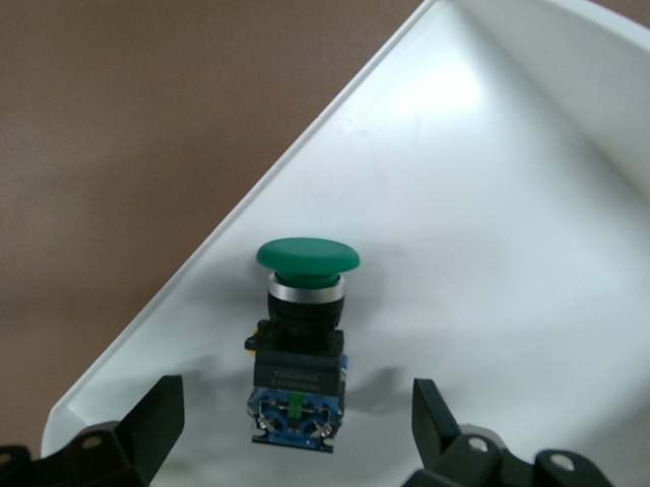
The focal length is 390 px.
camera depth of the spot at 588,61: 12.7 centimetres
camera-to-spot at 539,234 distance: 17.9 centimetres
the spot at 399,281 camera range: 18.7 centimetres
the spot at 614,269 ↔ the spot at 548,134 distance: 6.8 centimetres
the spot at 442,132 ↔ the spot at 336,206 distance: 5.7 centimetres
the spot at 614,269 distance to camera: 17.5 centimetres
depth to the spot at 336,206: 18.2 centimetres
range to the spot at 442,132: 17.5 centimetres
